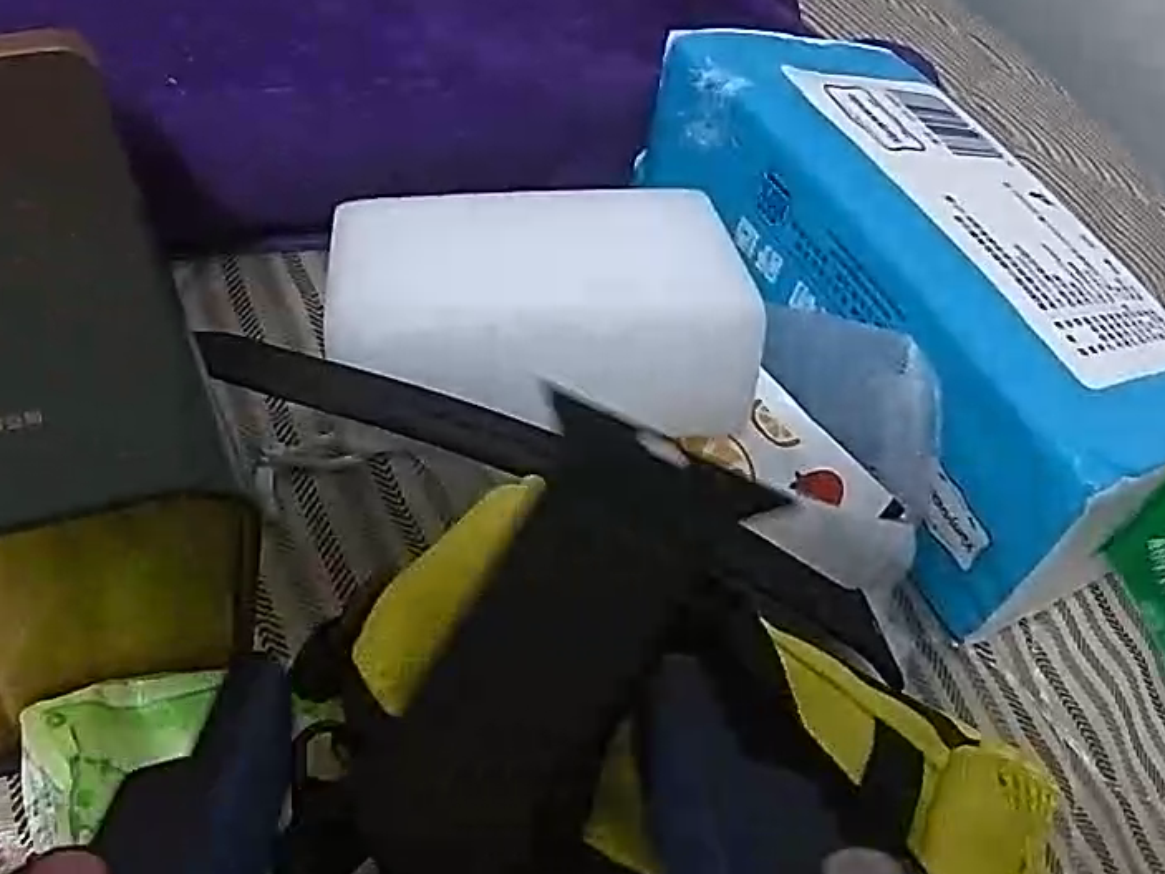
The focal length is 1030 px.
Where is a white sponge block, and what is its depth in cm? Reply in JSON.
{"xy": [620, 299], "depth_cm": 18.2}
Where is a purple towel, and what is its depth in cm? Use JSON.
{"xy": [315, 22], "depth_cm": 30.5}
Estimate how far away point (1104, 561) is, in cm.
19.8
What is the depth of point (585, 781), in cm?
10.2
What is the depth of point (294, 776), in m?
0.104
